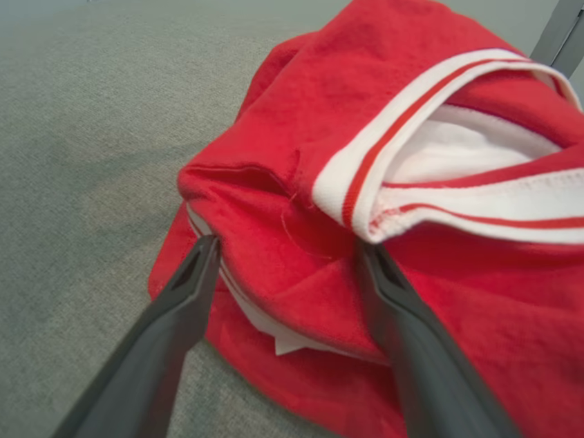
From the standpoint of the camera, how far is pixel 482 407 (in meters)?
0.060

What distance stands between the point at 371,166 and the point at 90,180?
0.163 meters

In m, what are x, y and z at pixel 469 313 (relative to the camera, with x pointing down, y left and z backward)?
(0.026, -0.048, -0.095)

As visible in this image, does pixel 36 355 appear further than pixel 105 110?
No

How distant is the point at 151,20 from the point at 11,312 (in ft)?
1.043

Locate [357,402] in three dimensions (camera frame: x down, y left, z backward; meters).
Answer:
(0.057, -0.020, -0.107)

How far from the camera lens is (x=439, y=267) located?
103mm

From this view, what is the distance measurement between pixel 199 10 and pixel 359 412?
0.415 meters

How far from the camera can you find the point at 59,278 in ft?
0.481

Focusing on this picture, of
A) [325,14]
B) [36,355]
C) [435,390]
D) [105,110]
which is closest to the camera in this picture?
[435,390]

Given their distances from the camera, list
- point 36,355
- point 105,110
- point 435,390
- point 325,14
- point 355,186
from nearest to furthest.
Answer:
point 435,390
point 355,186
point 36,355
point 105,110
point 325,14

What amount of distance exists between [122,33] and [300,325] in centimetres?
34.4

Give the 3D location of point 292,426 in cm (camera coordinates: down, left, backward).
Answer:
(7.1, 0.0, -11.6)

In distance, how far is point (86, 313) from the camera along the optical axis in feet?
0.451

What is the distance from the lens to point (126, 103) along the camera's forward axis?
0.232 meters

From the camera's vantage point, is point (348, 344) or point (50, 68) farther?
point (50, 68)

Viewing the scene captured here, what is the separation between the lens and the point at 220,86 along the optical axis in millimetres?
254

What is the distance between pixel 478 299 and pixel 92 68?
0.311 meters

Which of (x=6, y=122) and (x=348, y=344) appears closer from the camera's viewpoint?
(x=348, y=344)

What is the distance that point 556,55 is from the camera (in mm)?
511

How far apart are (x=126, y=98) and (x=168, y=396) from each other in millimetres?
229

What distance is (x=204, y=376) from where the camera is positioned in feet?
0.409

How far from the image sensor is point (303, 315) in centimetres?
9.4
